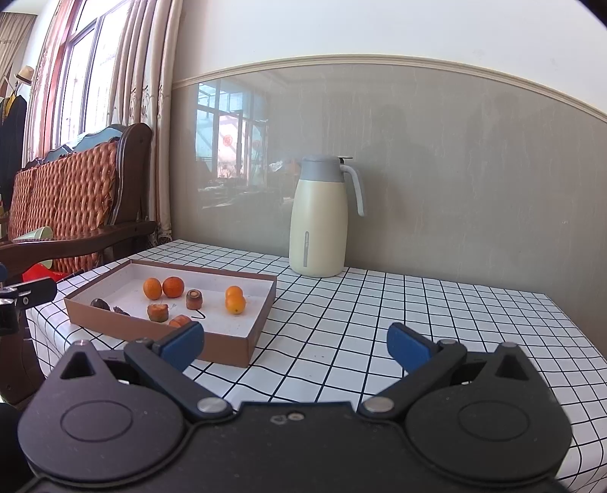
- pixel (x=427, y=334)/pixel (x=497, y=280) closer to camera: Pixel (x=427, y=334).
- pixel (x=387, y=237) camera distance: 701 mm.
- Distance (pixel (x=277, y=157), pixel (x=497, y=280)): 697 mm.
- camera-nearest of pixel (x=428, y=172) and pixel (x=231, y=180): Pixel (x=428, y=172).
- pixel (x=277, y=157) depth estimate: 754 mm.
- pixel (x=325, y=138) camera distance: 695 mm.
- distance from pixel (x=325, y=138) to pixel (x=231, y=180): 312 mm.
